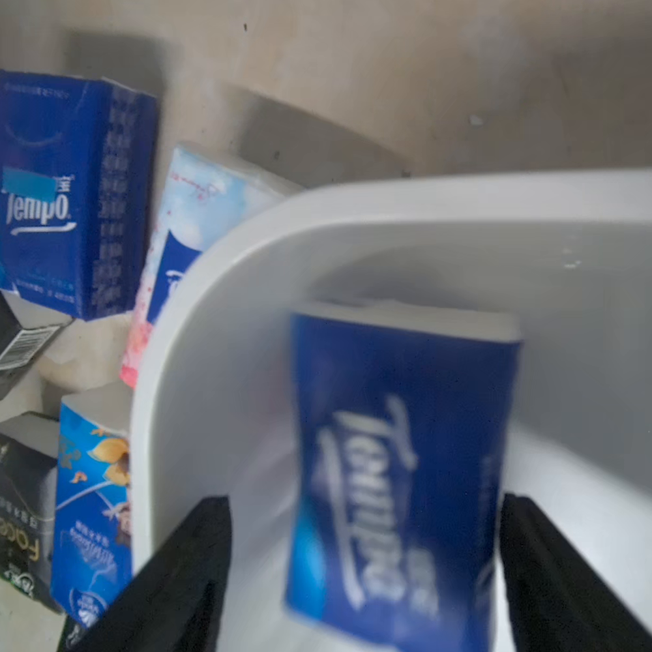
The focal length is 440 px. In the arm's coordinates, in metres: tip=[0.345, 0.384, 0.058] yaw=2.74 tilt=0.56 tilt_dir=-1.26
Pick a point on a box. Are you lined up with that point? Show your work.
Box: at (73, 130)
Going straight down, the gripper lands at: (348, 524)
Gap right in the image: about -0.094 m
Gap up in the image: about 0.088 m
Image right, in the arm's axes = (cos(yaw), sin(yaw)) = (cos(2.74), sin(2.74)) = (-0.920, 0.391)
Image up, in the arm's axes = (-sin(yaw), cos(yaw)) = (-0.391, -0.920)
Move = gap right * image right + gap up * image up = -0.094 * (-0.920, 0.391) + 0.088 * (-0.391, -0.920) = (0.052, -0.118) m
Goal = tip + move = (0.345, 0.384) + (0.052, -0.118) = (0.397, 0.266) m
Distance to move = sqrt(0.052^2 + (-0.118)^2) = 0.129 m
Lined up (within 0.02 m)? 0.129 >= 0.02, so no
